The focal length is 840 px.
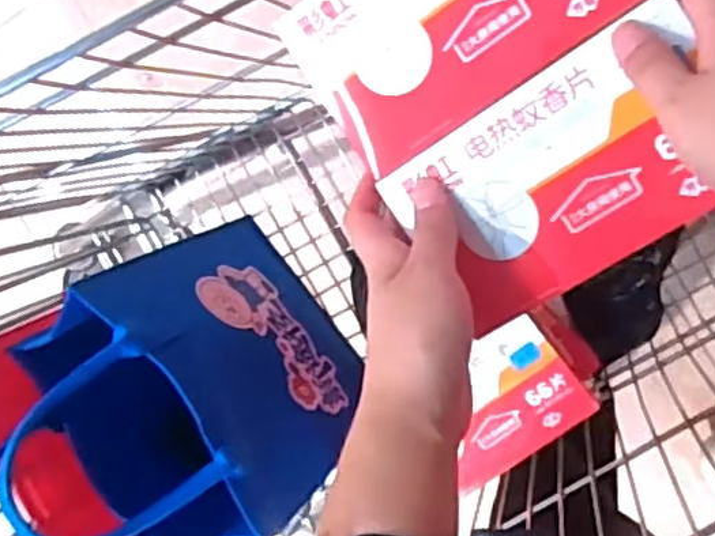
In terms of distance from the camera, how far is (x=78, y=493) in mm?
678

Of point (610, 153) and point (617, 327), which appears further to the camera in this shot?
point (617, 327)

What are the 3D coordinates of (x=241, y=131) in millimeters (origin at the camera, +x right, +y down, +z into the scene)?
(-123, -145, 888)

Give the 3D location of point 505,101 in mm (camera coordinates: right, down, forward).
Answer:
(78, -88, 442)

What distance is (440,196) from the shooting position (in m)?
0.455

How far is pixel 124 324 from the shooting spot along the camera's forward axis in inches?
25.22

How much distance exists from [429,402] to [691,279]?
0.538m

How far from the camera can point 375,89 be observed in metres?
0.455

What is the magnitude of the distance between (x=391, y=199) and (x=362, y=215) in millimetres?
19

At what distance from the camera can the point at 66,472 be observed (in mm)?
677

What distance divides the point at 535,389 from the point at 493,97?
34.7 centimetres

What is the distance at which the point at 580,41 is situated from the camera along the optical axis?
1.397ft

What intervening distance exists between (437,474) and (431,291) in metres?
0.086

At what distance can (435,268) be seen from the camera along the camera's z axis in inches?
16.16

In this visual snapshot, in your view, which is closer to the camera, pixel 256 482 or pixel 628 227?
pixel 628 227

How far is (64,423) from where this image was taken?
68.1 cm

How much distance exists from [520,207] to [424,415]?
13.0 centimetres

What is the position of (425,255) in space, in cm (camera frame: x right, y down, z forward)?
(3.4, -0.6, 42.2)

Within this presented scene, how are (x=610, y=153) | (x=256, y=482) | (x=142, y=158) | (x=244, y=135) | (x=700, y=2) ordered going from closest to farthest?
(x=700, y=2), (x=610, y=153), (x=256, y=482), (x=142, y=158), (x=244, y=135)

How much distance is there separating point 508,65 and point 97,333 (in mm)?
419

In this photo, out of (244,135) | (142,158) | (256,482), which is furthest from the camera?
(244,135)

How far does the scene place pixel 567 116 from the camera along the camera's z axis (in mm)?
436

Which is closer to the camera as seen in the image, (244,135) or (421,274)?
(421,274)
